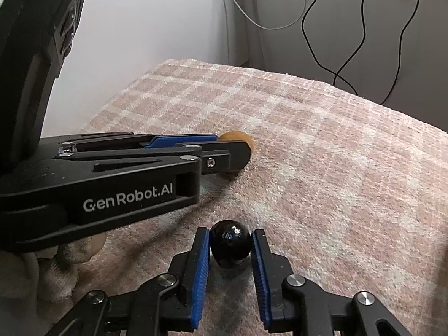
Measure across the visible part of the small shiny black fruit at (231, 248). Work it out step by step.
Real size ≈ 2.4 cm
Opposite edges: (225, 219), (235, 265)
Size in the image = √((235 - 225)² + (265 - 219)²) = 47 px
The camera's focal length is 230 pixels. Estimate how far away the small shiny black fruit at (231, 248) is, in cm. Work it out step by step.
Distance = focal length × real size / size in the image = 230 × 2.4 / 47 = 11.7 cm
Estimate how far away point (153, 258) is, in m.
0.136
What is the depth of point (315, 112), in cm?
19.9
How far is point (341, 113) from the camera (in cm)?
19.5
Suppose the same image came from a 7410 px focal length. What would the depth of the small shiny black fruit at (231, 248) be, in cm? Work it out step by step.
Distance = focal length × real size / size in the image = 7410 × 2.4 / 47 = 378.4 cm
